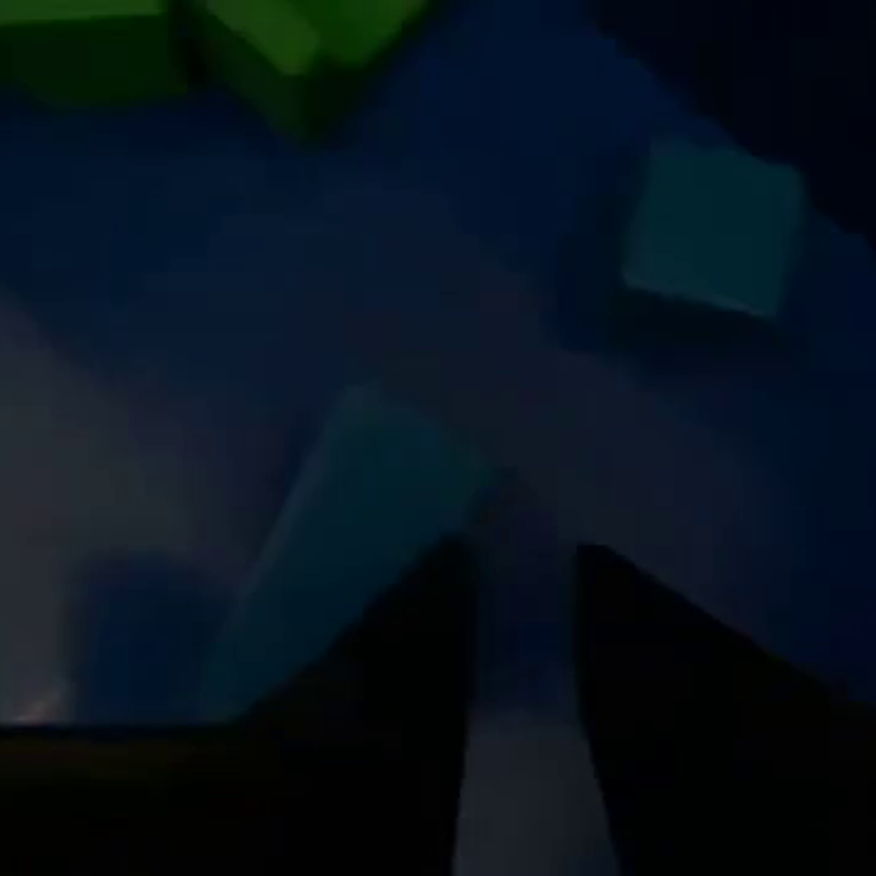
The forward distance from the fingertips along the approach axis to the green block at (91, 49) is 0.032 metres.
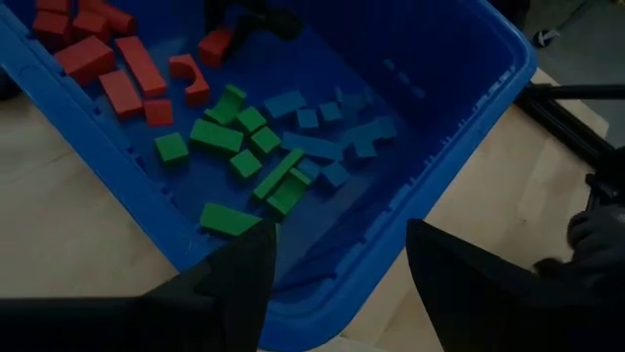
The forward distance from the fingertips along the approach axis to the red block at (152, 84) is 0.314 metres.
